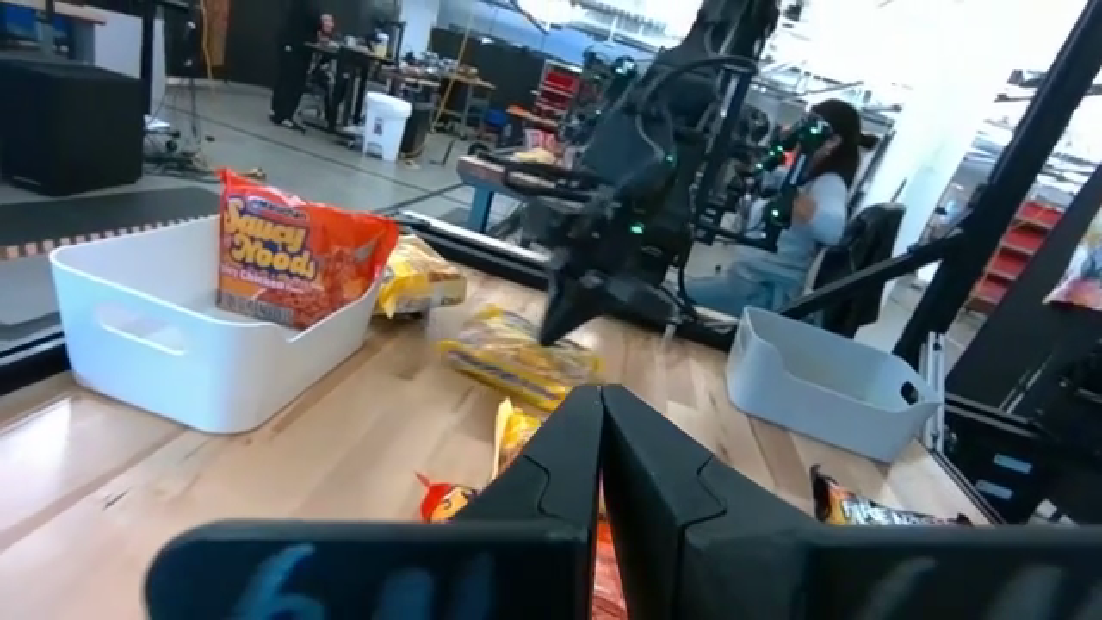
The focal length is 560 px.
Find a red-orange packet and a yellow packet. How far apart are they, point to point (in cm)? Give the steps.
Red-orange packet: pixel (303, 250), depth ≈ 44.2 cm
Yellow packet: pixel (422, 286), depth ≈ 51.8 cm
Difference in the image plane ≈ 8.1 cm
Depth difference = 51.8 − 44.2 = 7.6 cm
Total distance = √(difference in the image plane² + depth difference²) = √(8.1² + 7.6²) = 11.1 cm
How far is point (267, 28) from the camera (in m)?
5.291
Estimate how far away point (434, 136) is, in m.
5.613
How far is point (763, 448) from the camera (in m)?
0.529
